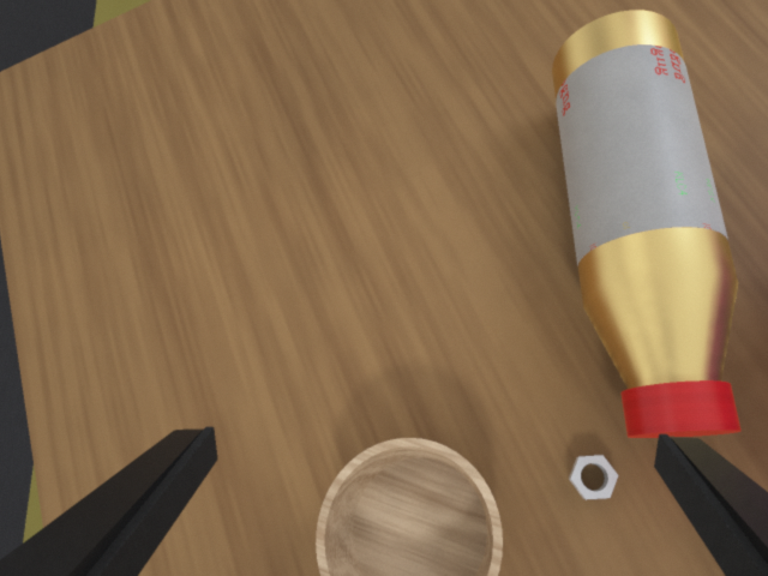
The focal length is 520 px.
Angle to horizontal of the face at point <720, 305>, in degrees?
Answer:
42
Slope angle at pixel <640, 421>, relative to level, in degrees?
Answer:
61
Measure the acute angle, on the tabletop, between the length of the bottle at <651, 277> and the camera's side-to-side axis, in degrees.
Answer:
90
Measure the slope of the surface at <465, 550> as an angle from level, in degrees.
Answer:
0
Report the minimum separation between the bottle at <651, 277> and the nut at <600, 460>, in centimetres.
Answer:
1.2
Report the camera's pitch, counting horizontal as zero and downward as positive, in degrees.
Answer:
66
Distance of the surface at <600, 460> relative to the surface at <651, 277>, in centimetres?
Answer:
6.2
